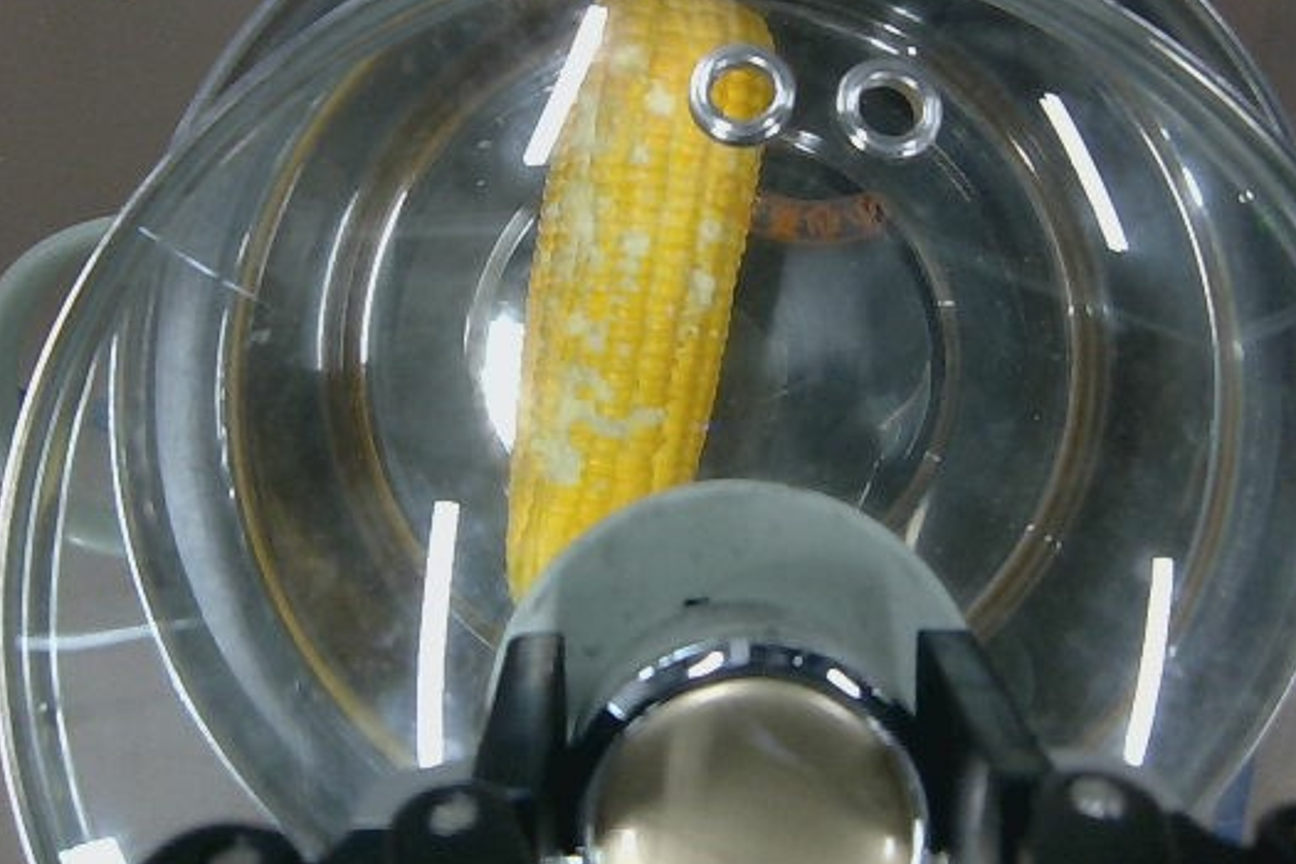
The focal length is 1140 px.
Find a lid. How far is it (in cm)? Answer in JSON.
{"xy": [1040, 307], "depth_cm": 27.0}
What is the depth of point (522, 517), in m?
0.264
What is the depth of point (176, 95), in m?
0.350
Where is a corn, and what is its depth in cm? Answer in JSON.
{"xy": [645, 206], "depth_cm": 24.7}
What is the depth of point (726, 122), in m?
0.244
